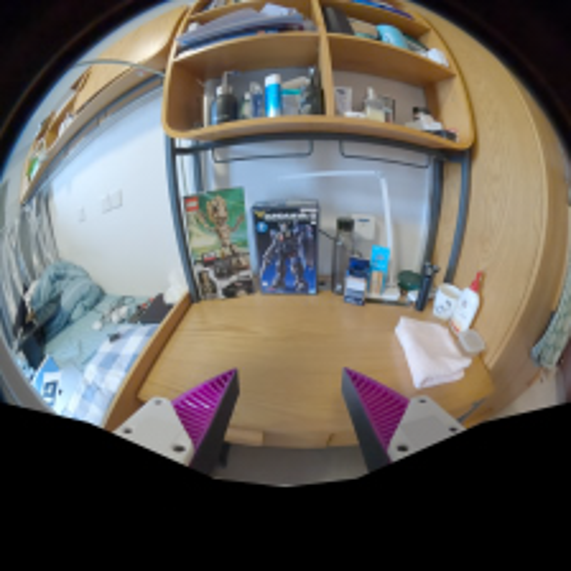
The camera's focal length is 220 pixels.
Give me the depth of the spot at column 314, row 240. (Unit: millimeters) 650 millimeters
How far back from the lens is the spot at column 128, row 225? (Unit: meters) 0.872 meters
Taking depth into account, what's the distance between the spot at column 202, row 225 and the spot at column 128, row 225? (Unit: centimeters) 57.5 centimeters
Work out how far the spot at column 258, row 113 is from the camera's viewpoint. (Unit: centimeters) 44.9 centimeters
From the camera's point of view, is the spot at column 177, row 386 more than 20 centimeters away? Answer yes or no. Yes
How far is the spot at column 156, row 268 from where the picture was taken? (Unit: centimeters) 98.2 centimeters
